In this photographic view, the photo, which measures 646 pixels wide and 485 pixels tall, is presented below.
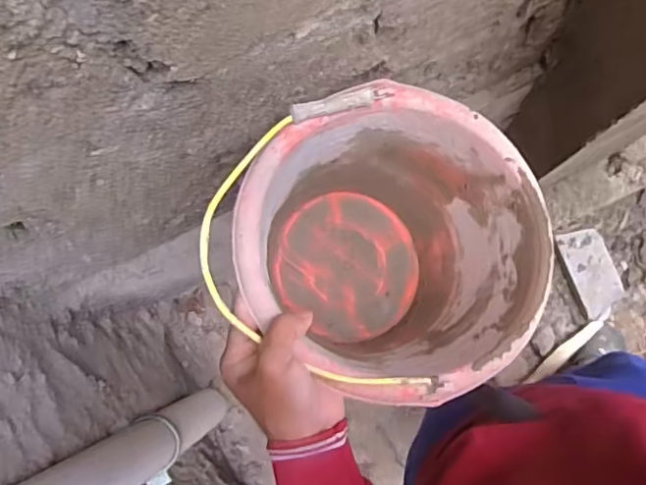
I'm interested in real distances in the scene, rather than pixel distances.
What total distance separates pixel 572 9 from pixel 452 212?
28.6 cm

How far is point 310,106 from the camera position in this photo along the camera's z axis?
1.574 feet

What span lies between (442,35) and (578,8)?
0.659 ft

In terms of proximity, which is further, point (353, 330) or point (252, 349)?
point (353, 330)

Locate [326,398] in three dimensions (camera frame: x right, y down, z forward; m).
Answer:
(0.003, 0.120, 0.434)

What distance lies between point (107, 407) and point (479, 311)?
1.965ft

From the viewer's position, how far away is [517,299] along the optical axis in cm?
53.0

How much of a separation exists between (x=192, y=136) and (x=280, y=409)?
275 mm

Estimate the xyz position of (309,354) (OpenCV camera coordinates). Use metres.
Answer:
(-0.011, 0.091, 0.456)

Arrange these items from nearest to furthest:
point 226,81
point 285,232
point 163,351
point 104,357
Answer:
point 226,81, point 285,232, point 104,357, point 163,351

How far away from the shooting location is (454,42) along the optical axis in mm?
623

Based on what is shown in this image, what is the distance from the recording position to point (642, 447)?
0.331 meters

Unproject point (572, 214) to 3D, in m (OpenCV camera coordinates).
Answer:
(0.619, -0.069, 1.401)

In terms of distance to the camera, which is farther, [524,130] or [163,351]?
[163,351]

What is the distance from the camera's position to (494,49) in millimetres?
669

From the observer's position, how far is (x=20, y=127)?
398 mm

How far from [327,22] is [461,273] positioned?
0.314 meters

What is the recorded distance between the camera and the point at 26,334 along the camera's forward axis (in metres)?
0.762

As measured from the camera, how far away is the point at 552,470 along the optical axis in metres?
0.364

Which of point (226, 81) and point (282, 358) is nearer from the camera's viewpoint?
point (282, 358)

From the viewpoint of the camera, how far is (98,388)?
2.795 ft

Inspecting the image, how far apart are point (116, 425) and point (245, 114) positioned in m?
0.554

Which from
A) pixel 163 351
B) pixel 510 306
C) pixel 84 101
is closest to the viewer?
pixel 84 101
